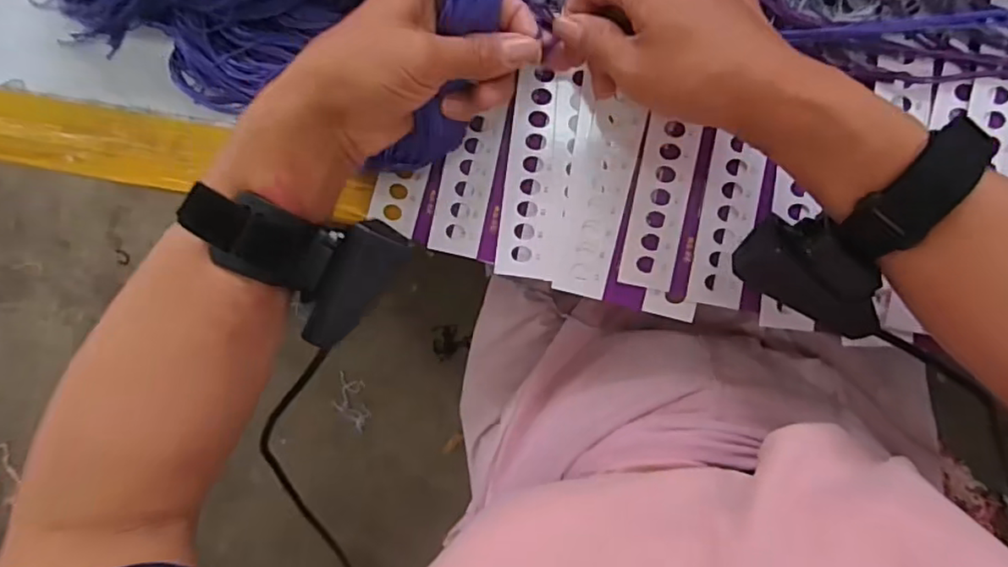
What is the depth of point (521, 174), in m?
0.353
